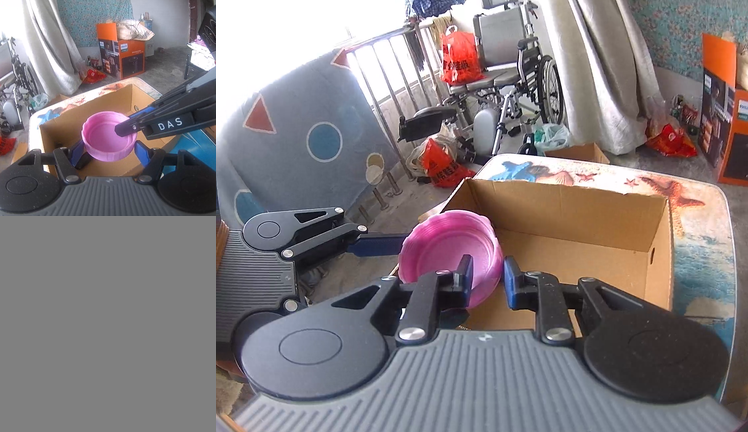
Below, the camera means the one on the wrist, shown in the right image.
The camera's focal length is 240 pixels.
The segment joining the surface at (523, 196) and the open cardboard box at (582, 239) has a length of 12.4 cm.
Of the open cardboard box at (582, 239) and the surface at (682, 154), the camera is closer to the open cardboard box at (582, 239).
The actual distance between the surface at (457, 233) and the surface at (682, 154) is close to 153.6 cm.
From the camera's viewpoint, the closer of the surface at (592, 35) and the surface at (523, 196) is the surface at (523, 196).
